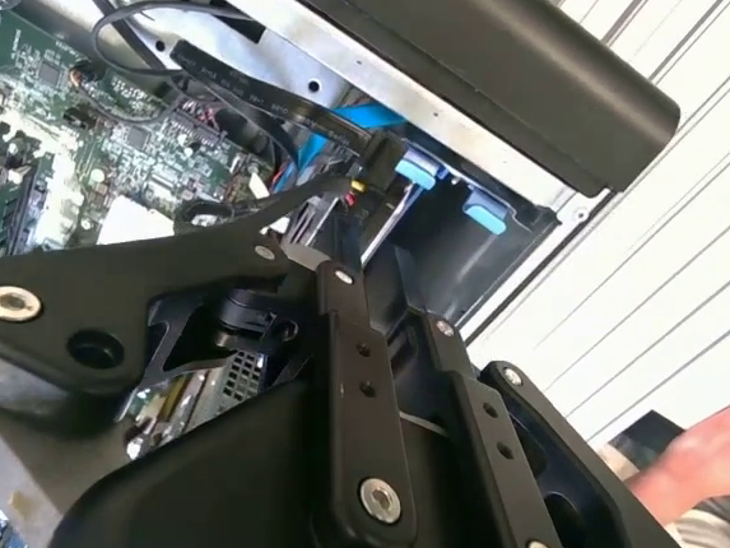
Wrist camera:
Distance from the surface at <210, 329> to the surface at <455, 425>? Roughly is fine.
5cm.

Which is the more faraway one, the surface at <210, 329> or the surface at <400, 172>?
The surface at <400, 172>.

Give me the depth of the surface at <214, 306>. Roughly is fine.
10cm.

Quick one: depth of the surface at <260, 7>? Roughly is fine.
14cm.

